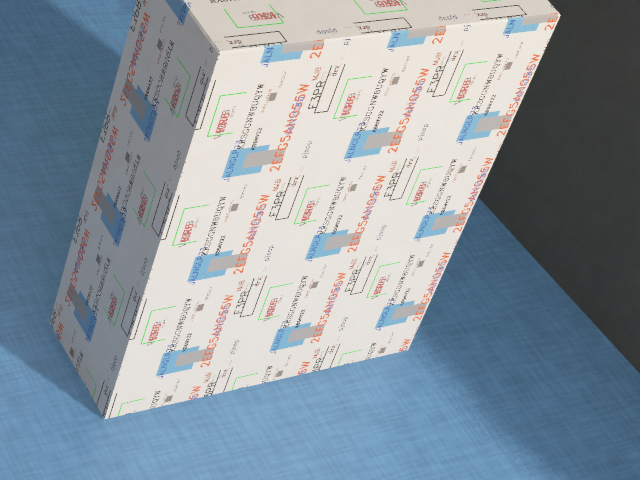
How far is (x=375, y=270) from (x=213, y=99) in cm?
16.5

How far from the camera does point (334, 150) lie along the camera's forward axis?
74.9 cm

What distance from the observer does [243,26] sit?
690 millimetres

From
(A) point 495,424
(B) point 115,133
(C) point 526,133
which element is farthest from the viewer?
(C) point 526,133

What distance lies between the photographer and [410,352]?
0.890 meters

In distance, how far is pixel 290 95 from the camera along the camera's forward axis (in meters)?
0.711

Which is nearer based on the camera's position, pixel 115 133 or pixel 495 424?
pixel 115 133

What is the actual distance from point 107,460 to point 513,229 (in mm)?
288

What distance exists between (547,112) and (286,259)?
0.698 feet

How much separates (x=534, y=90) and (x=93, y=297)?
27.3cm

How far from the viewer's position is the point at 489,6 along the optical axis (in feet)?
2.457

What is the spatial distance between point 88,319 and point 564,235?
0.890 feet

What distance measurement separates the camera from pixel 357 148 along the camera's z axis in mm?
756

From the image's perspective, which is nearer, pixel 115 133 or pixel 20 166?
pixel 115 133

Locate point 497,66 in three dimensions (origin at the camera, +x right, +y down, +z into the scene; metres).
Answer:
(0.073, -0.071, 0.764)

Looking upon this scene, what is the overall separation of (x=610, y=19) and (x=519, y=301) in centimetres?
15.1

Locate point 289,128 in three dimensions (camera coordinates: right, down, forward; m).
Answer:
(-0.012, -0.043, 0.725)

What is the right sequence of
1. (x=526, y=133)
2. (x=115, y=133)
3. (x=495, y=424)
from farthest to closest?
(x=526, y=133) → (x=495, y=424) → (x=115, y=133)

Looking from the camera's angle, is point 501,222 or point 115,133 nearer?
point 115,133

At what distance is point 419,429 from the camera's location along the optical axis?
85.4 centimetres

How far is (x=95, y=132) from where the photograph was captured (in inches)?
37.14

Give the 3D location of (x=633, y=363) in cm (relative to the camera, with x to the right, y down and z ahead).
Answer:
(15.7, 6.2, 92.9)

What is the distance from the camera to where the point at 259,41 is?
26.99 inches
